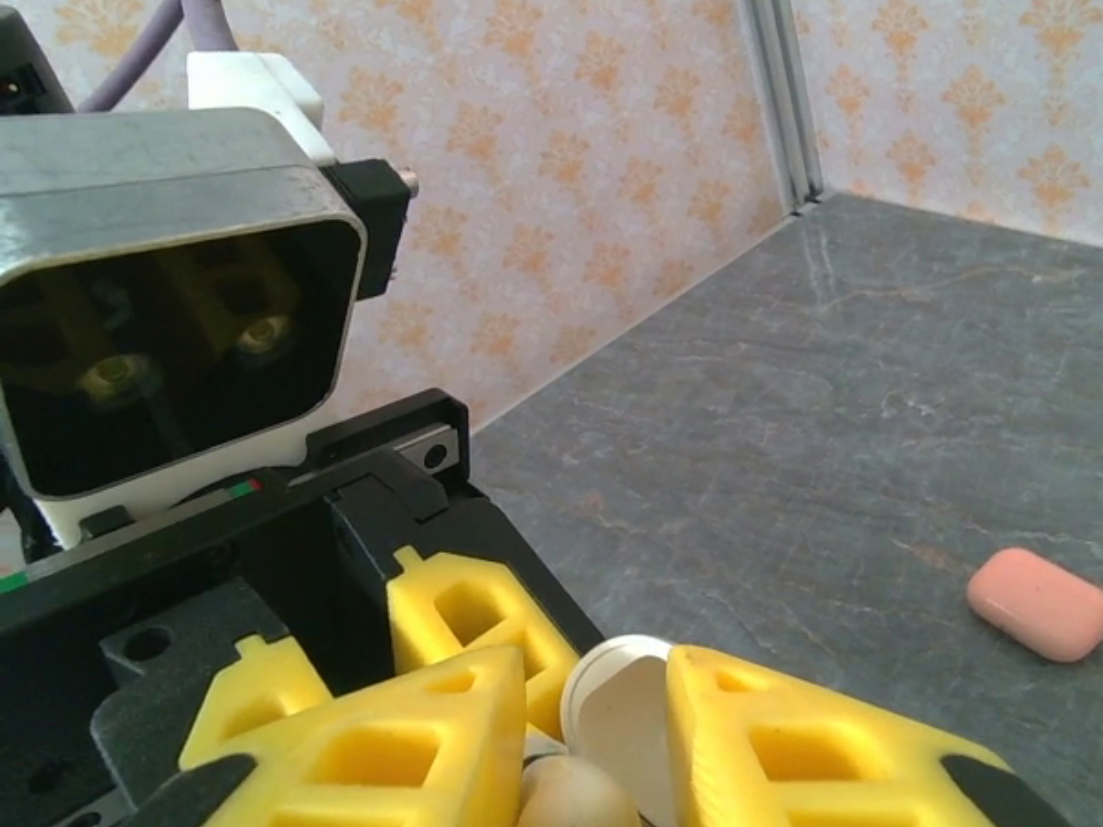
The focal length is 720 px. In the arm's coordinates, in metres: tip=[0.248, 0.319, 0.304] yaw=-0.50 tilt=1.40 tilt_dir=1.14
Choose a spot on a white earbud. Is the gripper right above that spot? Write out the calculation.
White earbud: pixel (577, 820)
Going straight down, the gripper lands at: (600, 686)
Offset right in the picture: about -0.002 m
Offset up in the picture: about -0.018 m
Picture right, in the arm's axes = (cos(yaw), sin(yaw)) = (cos(-0.50), sin(-0.50)) = (0.878, -0.479)
Picture up, in the arm's axes = (-sin(yaw), cos(yaw)) = (0.479, 0.878)
Move = offset right * picture right + offset up * picture up = -0.002 * (0.878, -0.479) + (-0.018) * (0.479, 0.878) = (-0.010, -0.015) m
New position = tip + move = (0.248, 0.319) + (-0.010, -0.015) = (0.238, 0.304) m
Length of the move = sqrt((-0.010)^2 + (-0.015)^2) = 0.018 m
Lined up (within 0.02 m)? 0.018 < 0.02, so yes
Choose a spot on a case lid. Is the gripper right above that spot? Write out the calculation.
Case lid: pixel (631, 708)
Going straight down, the gripper lands at: (600, 686)
Offset right in the picture: about 0.003 m
Offset up in the picture: about -0.002 m
Picture right, in the arm's axes = (cos(yaw), sin(yaw)) = (cos(-0.50), sin(-0.50)) = (0.878, -0.479)
Picture up, in the arm's axes = (-sin(yaw), cos(yaw)) = (0.479, 0.878)
Move = offset right * picture right + offset up * picture up = 0.003 * (0.878, -0.479) + (-0.002) * (0.479, 0.878) = (0.002, -0.003) m
New position = tip + move = (0.248, 0.319) + (0.002, -0.003) = (0.250, 0.316) m
Length of the move = sqrt(0.002^2 + (-0.003)^2) = 0.004 m
Lined up (within 0.02 m)? 0.004 < 0.02, so yes
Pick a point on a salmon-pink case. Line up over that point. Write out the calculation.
Salmon-pink case: pixel (1038, 606)
Going straight down, the gripper lands at: (600, 686)
Offset right in the picture: about 0.132 m
Offset up in the picture: about 0.168 m
Picture right, in the arm's axes = (cos(yaw), sin(yaw)) = (cos(-0.50), sin(-0.50)) = (0.878, -0.479)
Picture up, in the arm's axes = (-sin(yaw), cos(yaw)) = (0.479, 0.878)
Move = offset right * picture right + offset up * picture up = 0.132 * (0.878, -0.479) + 0.168 * (0.479, 0.878) = (0.196, 0.084) m
New position = tip + move = (0.248, 0.319) + (0.196, 0.084) = (0.444, 0.403) m
Length of the move = sqrt(0.196^2 + 0.084^2) = 0.213 m
Lined up before moving (within 0.02 m)? 0.213 >= 0.02, so no
